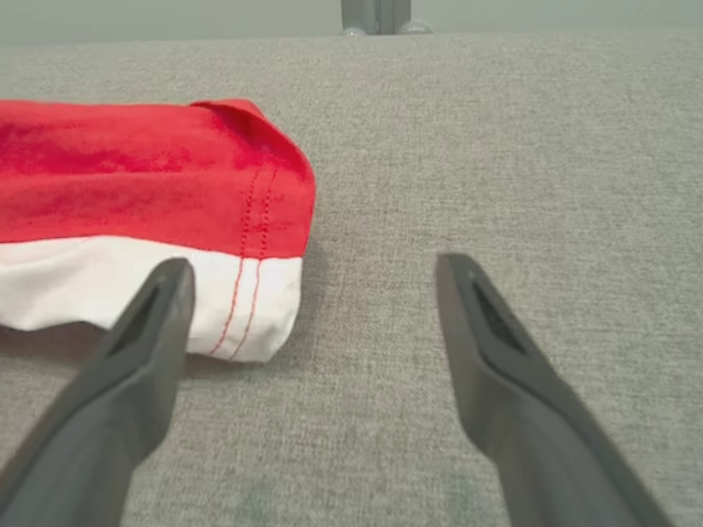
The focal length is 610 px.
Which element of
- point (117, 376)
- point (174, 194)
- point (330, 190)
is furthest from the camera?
point (330, 190)

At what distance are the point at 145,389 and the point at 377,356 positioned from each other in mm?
99

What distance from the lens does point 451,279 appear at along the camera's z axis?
103 millimetres

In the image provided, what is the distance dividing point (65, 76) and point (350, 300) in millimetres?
237

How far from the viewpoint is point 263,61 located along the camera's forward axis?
0.323 metres

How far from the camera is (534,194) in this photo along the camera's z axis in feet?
0.725

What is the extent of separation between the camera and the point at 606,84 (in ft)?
0.925

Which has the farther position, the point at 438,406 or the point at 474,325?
the point at 438,406

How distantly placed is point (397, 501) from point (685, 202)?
5.71 inches

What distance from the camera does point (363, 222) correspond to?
212 millimetres

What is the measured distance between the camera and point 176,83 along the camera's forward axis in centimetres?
30.2

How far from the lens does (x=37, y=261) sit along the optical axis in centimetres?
15.7

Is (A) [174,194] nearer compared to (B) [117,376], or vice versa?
(B) [117,376]

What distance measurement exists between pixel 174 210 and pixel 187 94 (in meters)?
0.142

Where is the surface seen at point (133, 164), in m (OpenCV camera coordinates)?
(-0.068, -0.031, 0.183)

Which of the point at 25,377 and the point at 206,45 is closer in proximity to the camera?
the point at 25,377

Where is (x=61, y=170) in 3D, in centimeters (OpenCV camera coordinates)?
(-9.0, -2.9, 18.0)

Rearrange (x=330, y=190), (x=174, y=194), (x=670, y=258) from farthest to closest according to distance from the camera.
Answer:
(x=330, y=190), (x=670, y=258), (x=174, y=194)

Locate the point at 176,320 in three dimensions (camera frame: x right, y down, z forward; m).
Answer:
(-0.027, 0.009, 0.094)

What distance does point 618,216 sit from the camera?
0.692 ft

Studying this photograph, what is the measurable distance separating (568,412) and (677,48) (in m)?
0.302

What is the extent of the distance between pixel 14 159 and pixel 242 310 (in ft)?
0.302

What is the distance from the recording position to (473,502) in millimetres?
146
